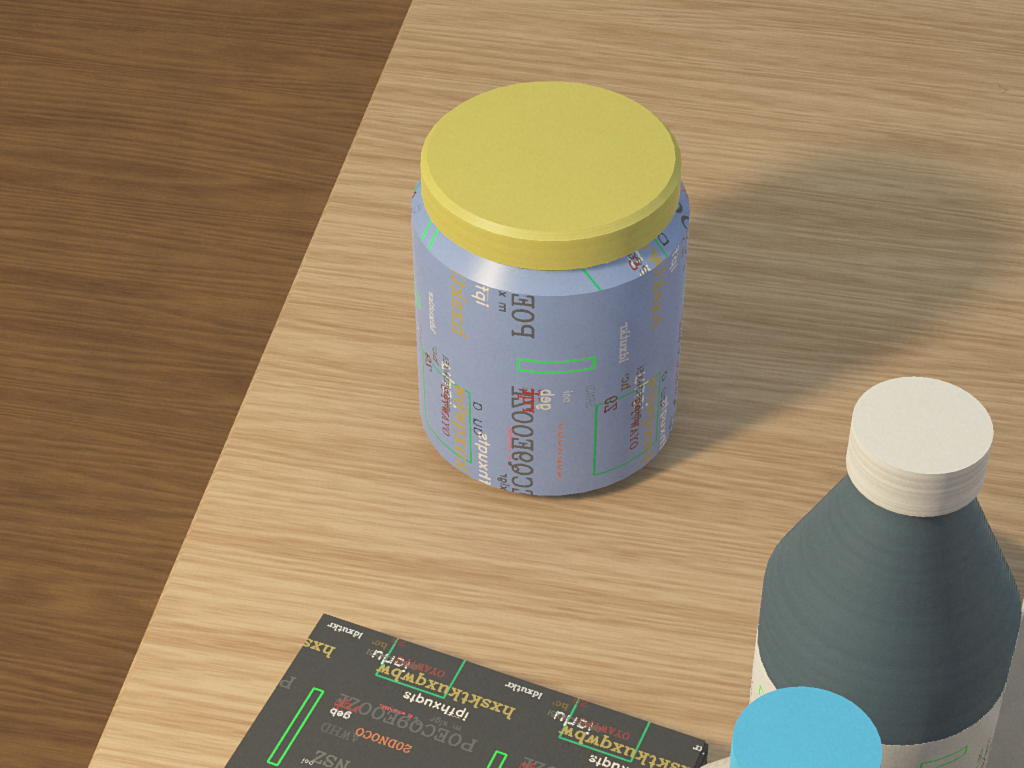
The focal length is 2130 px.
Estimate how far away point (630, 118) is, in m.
0.659
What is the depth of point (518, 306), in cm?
63.2
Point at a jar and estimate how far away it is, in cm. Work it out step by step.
Pixel: (549, 286)
Opposite edges: (550, 81), (550, 494)
Size in the image = 494 − 81 = 413 px
Real size ≈ 13.1 cm
Distance = focal length × real size / size in the image = 2130 × 13.1 / 413 = 67.6 cm
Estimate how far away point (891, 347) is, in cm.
74.6
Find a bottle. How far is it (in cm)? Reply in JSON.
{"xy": [900, 582], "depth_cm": 46.6}
